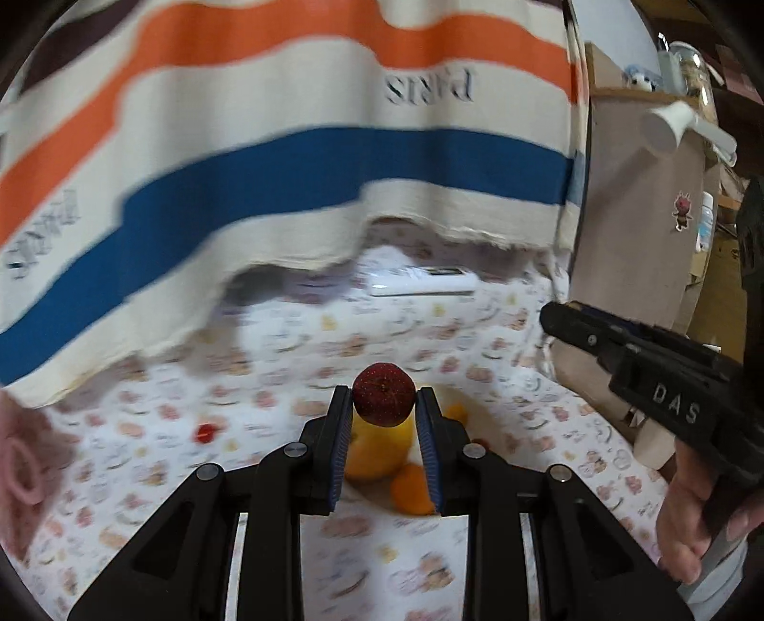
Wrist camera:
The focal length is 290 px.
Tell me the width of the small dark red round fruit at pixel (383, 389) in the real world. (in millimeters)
27 mm
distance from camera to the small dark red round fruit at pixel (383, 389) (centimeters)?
11.5 cm
